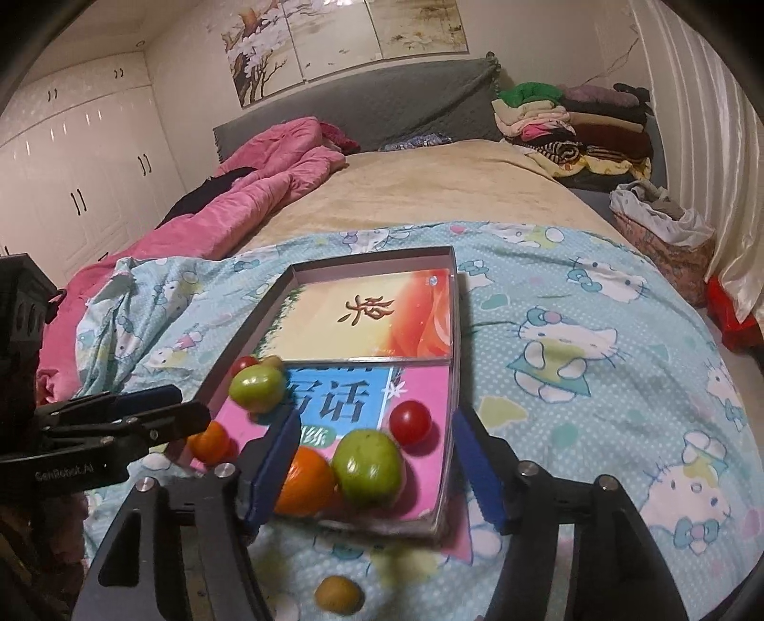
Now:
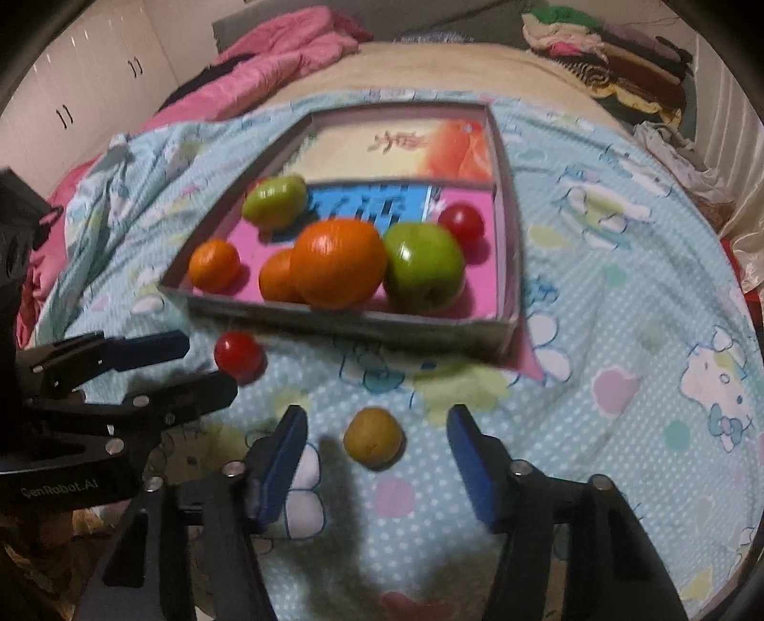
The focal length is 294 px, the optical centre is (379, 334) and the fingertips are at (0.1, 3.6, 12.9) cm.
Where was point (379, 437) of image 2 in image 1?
[339, 598]
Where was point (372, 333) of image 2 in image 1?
[331, 526]
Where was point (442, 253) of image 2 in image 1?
[379, 474]
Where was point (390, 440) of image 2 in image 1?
[348, 601]
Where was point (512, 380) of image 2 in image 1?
[442, 561]
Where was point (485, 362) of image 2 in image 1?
[422, 546]
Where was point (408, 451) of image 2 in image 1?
[365, 605]
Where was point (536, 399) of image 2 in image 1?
[463, 574]
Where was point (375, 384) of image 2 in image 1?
[342, 554]
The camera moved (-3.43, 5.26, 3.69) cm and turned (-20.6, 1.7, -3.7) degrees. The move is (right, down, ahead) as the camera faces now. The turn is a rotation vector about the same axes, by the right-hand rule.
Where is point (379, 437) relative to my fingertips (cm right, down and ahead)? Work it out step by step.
Same point in image 1: (339, 598)
Lens distortion: too large to triangulate
Depth by eye ≈ 11.9 cm
Right of the camera = (x - centre x) * depth / focal length = (379 - 379) * 11.9 / 294 = 0.0 cm
Down from the camera = (y - centre y) * depth / focal length = (437 - 334) * 11.9 / 294 = 4.2 cm
From the fingertips = (right, down, depth) - fingertips = (0.0, 4.2, 11.9) - (0.1, 3.6, 12.9) = (-0.1, 0.6, -1.0) cm
Between the fingers? yes
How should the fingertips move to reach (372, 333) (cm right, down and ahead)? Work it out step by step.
Same point in image 1: (331, 526)
Lens distortion: too large to triangulate
Depth by eye ≈ 13.3 cm
Right of the camera = (x - centre x) * depth / focal length = (372 - 379) * 13.3 / 294 = -0.3 cm
Down from the camera = (y - centre y) * depth / focal length = (333 - 334) * 13.3 / 294 = 0.0 cm
From the fingertips = (right, down, depth) - fingertips = (-0.3, 0.0, 13.3) - (0.1, 3.6, 12.9) = (-0.4, -3.6, 0.4) cm
Between the fingers? no
